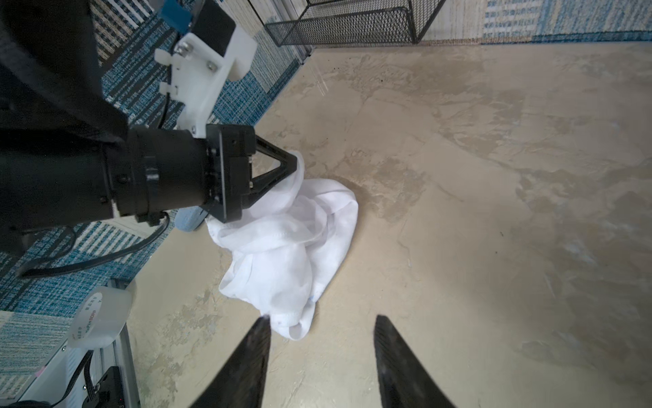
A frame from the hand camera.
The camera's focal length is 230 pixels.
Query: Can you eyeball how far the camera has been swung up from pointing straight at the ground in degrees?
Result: 39 deg
